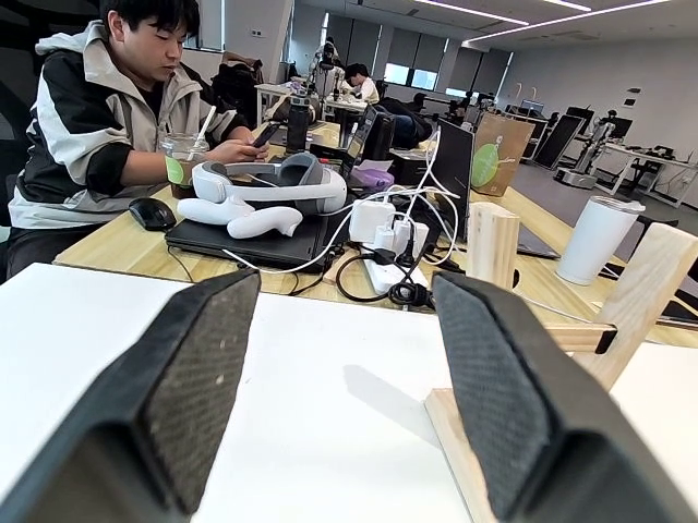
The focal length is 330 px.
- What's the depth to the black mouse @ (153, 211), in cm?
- I'd say 60.9 cm.
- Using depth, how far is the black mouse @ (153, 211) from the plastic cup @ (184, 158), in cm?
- I'd say 15.2 cm.
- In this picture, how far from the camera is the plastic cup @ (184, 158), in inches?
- Estimated at 27.3 in.
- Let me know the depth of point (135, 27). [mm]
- 769 mm from the camera.
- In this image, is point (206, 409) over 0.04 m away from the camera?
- Yes.
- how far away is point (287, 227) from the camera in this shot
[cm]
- Roughly 58.7 cm.
